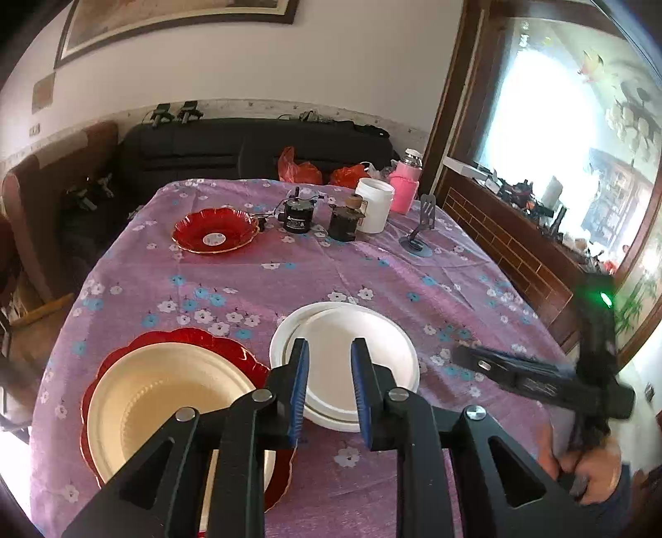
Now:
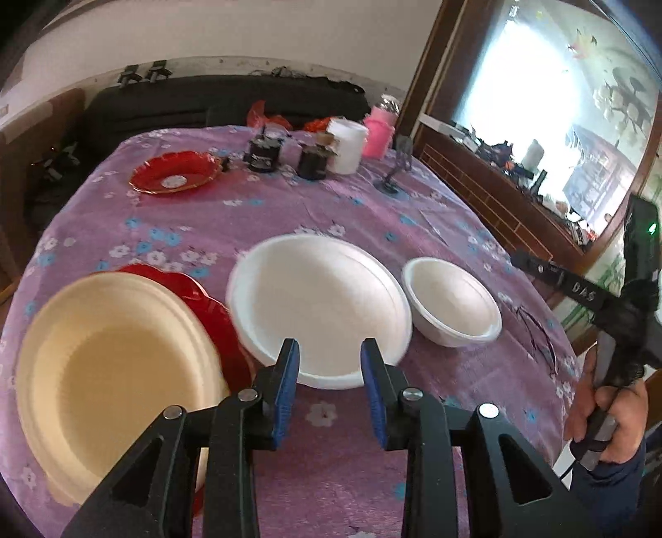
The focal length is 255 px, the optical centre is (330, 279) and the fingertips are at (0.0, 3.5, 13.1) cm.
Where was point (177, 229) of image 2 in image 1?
[221, 291]
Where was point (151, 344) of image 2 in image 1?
[204, 394]
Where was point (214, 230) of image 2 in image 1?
[255, 293]
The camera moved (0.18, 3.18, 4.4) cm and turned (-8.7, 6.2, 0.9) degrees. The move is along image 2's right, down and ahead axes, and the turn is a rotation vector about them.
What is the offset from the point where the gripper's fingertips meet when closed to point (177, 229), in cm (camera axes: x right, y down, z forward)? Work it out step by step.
In image 1: (221, 291)
Lens distortion: too large to triangulate
Depth ≈ 27.6 cm
Right of the camera ≈ -19.4 cm
Down from the camera ≈ -6.2 cm
Offset = (right, down, depth) - fingertips = (-19.4, -6.2, 27.6) - (0.0, 3.5, 13.1) = (-19.4, -9.7, 14.5) cm
Is that point where the fingertips would close? no
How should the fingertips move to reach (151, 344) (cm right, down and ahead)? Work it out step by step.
In image 1: (204, 394)
Lens distortion: too large to triangulate
Depth ≈ 13.6 cm
Right of the camera ≈ -12.1 cm
Down from the camera ≈ 4.4 cm
Offset = (right, down, depth) - fingertips = (-12.1, 4.4, 13.6) - (0.0, 3.5, 13.1) = (-12.1, 0.9, 0.5) cm
Is that point where the fingertips would close? no
